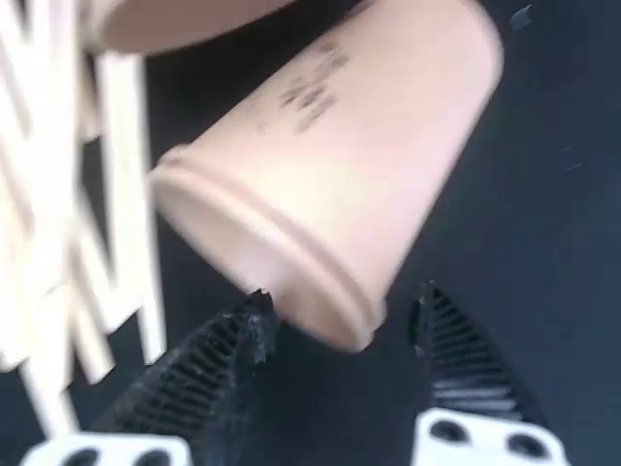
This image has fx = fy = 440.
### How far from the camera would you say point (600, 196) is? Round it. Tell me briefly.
The distance from the camera to point (600, 196) is 26 cm.

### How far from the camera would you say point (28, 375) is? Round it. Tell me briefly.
The distance from the camera to point (28, 375) is 14 cm.

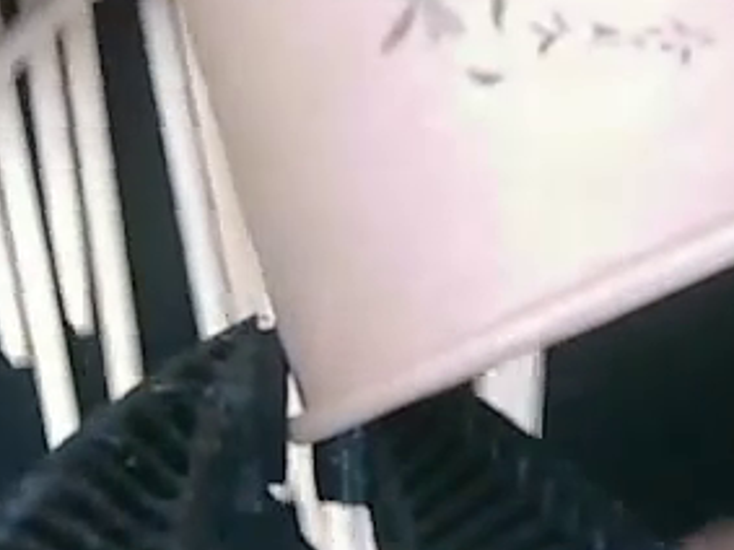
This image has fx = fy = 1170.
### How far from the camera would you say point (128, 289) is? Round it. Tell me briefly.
The distance from the camera to point (128, 289) is 22 cm.

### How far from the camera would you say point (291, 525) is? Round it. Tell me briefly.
The distance from the camera to point (291, 525) is 24 cm.

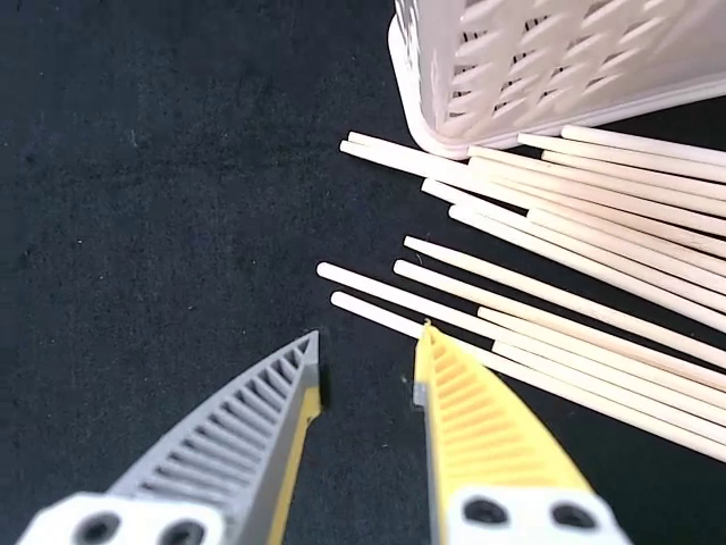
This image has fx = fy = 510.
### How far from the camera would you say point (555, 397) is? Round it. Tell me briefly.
The distance from the camera to point (555, 397) is 19 cm.

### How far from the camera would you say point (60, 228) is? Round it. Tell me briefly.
The distance from the camera to point (60, 228) is 22 cm.

